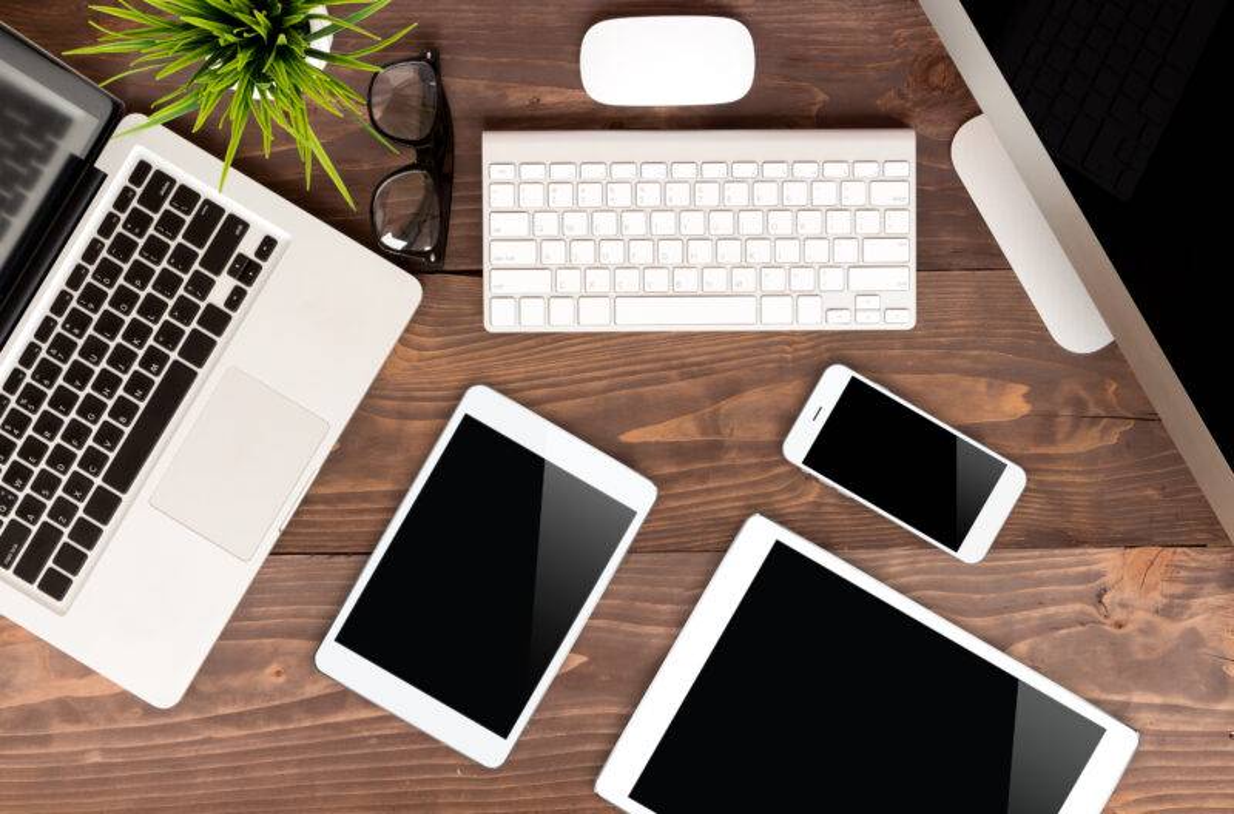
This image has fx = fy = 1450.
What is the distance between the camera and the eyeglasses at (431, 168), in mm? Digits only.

914

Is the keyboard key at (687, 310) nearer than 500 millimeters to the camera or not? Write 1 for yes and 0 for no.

0

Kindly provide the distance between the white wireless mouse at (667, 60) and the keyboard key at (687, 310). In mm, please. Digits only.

157

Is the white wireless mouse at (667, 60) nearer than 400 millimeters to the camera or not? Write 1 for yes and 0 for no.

0

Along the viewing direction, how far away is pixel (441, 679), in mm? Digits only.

923

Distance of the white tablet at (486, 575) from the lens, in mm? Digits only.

926

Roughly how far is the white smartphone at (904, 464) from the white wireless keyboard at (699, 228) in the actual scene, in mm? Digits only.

201

